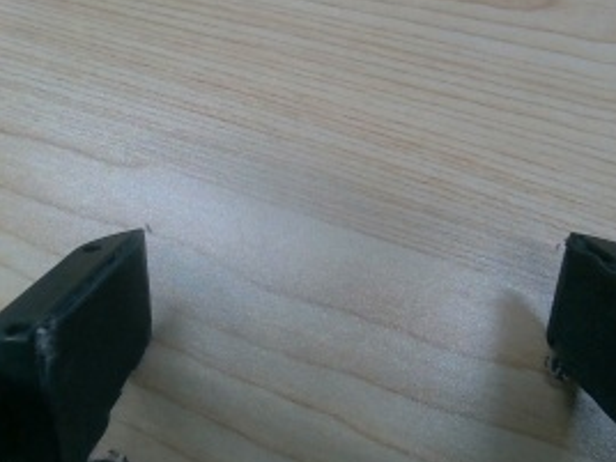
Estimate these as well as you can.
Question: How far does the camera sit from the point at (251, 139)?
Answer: roughly 12.4 cm

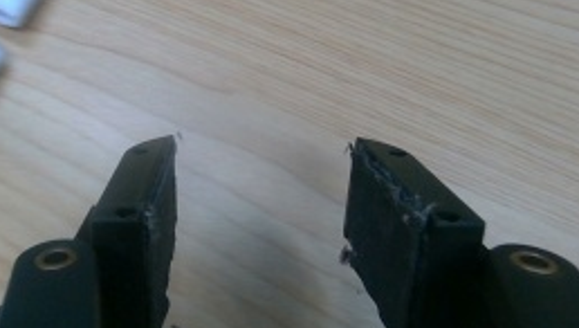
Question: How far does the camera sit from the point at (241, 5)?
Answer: roughly 15.9 cm

